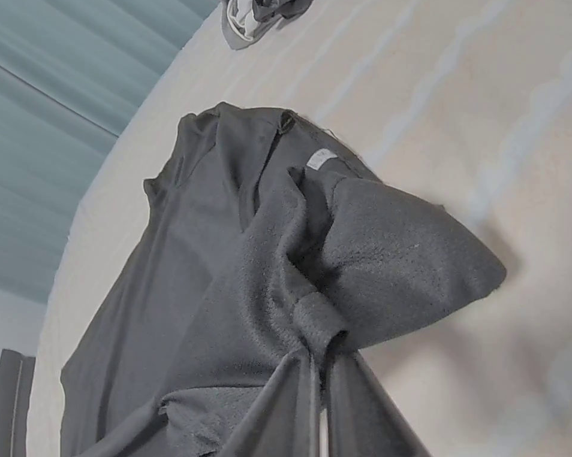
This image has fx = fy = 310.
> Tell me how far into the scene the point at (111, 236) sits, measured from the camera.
597 mm.
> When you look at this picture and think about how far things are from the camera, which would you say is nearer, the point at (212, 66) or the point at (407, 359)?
The point at (407, 359).
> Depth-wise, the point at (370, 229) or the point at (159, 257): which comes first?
The point at (370, 229).
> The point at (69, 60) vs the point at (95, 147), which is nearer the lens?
The point at (69, 60).
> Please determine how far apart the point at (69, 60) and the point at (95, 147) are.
491 mm.
